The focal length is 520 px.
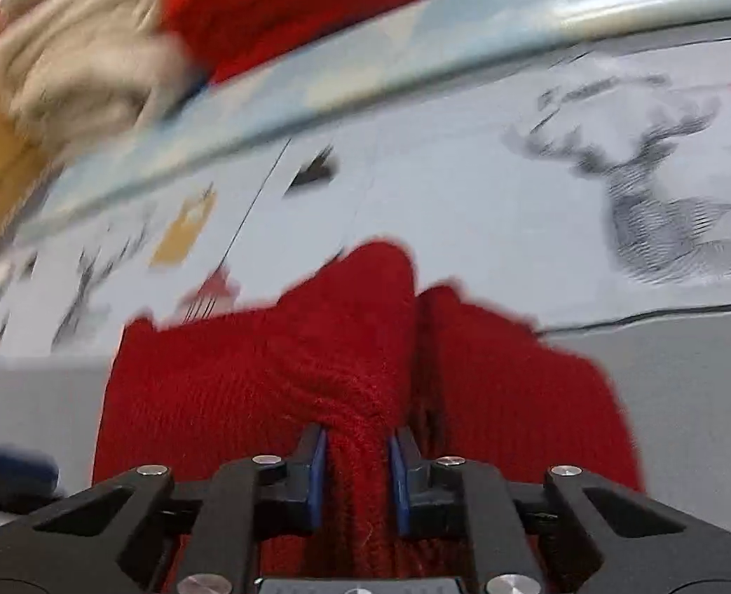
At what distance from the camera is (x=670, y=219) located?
0.981 ft

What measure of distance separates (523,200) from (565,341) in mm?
132

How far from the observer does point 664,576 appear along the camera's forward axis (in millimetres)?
53

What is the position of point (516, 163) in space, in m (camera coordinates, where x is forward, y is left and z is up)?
(0.405, -0.122, 0.109)

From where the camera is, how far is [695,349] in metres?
0.240

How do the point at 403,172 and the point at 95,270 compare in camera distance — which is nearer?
the point at 403,172

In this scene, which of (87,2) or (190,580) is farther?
(87,2)

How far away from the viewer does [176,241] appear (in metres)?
0.583

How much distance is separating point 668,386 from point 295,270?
0.305 meters

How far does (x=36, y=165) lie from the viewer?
1.172 metres

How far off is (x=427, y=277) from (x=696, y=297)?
0.182 m

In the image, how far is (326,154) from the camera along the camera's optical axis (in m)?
0.551

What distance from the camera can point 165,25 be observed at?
0.870 metres

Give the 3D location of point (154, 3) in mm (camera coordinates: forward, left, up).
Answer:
(826, 397, 559)

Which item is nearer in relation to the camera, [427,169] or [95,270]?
[427,169]

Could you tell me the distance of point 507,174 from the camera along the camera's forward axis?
15.77 inches

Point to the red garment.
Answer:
[357, 360]
